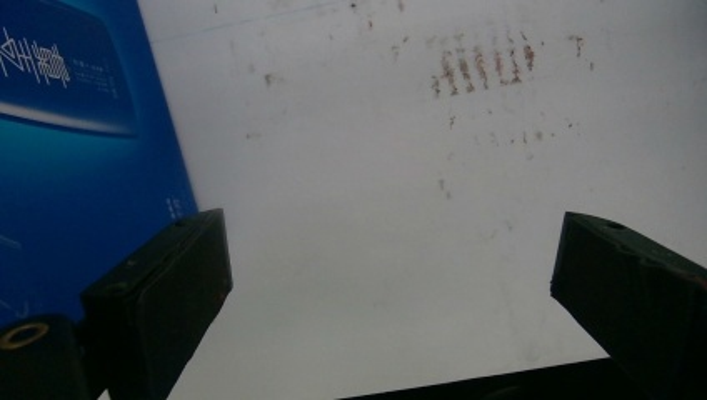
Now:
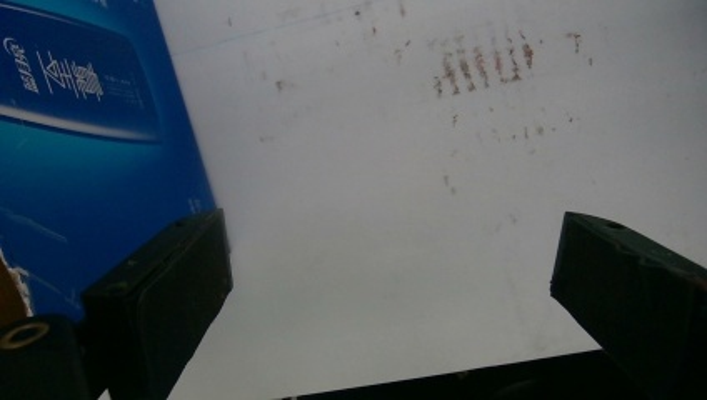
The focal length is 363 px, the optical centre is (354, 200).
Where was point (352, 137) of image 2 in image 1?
[345, 136]
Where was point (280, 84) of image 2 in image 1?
[269, 77]
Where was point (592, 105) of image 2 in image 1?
[592, 111]
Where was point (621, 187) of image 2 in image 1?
[618, 195]
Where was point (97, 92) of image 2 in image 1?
[63, 77]
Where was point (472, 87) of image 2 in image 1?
[471, 88]
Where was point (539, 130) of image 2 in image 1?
[538, 135]
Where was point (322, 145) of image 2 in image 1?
[312, 144]
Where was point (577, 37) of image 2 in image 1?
[579, 40]
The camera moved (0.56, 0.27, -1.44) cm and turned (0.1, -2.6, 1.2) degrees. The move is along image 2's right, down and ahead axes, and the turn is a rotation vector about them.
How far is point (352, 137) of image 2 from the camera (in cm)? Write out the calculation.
Match in image 1: (345, 136)
Lens distortion: small
Without the rotation = (345, 136) rotated by (-0.1, 2.6, -1.2) degrees = (360, 137)
Shift in x = 360 - 352 = 8 px, too small to triangulate
Depth by eye ≈ 27.5 cm
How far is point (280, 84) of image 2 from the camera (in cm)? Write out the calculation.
Match in image 1: (269, 77)
Lens distortion: small
Without the rotation = (269, 77) rotated by (-0.1, 2.6, -1.2) degrees = (284, 81)
Shift in x = 284 - 280 = 4 px, too small to triangulate
Depth by eye ≈ 27.2 cm
